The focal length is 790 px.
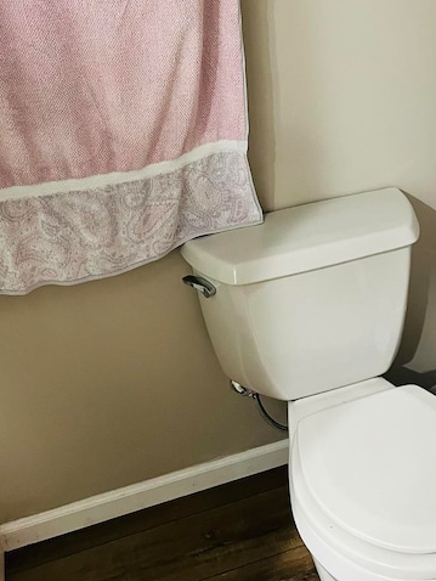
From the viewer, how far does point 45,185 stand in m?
1.53

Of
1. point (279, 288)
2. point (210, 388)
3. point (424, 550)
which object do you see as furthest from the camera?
point (210, 388)

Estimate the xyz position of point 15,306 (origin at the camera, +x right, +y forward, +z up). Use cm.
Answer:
(-42, 170, -3)

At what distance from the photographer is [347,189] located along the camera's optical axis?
5.86ft

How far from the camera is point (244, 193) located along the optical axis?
1659 mm

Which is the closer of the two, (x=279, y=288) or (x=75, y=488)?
(x=279, y=288)

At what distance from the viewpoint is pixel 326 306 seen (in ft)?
5.48

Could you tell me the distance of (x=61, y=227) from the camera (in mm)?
1582

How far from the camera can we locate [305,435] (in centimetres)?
162

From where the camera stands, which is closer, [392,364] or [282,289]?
[282,289]

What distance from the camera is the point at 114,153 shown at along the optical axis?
1.54 metres

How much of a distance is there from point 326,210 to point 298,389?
0.39 metres

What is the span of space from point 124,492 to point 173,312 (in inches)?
19.9

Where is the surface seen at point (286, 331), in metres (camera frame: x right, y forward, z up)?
(0.14, 1.67, -0.08)

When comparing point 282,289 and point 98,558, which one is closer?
point 282,289

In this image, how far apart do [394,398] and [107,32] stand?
926 millimetres

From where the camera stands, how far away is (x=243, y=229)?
1695mm

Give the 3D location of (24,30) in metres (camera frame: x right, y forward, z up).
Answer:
(-0.35, 1.40, 0.46)

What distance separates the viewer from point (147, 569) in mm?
1917

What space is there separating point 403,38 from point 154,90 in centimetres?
57

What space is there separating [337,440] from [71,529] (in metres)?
0.80

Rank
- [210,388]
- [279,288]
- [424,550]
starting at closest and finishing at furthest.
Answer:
[424,550]
[279,288]
[210,388]

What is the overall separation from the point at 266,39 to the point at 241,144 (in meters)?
0.22
